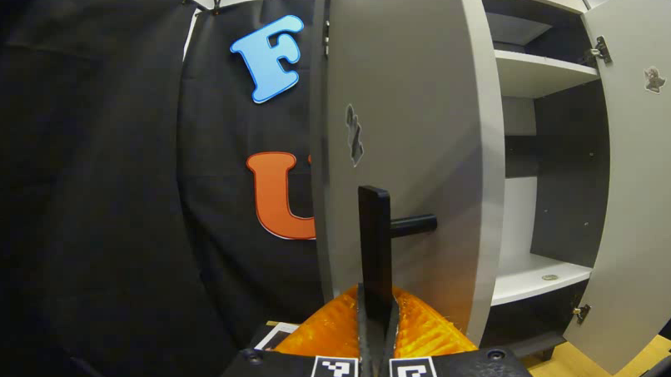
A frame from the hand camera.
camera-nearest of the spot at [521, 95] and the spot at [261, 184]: the spot at [521, 95]
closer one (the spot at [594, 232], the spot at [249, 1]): the spot at [594, 232]
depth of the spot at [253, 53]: 75 centimetres
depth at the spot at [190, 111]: 77 centimetres
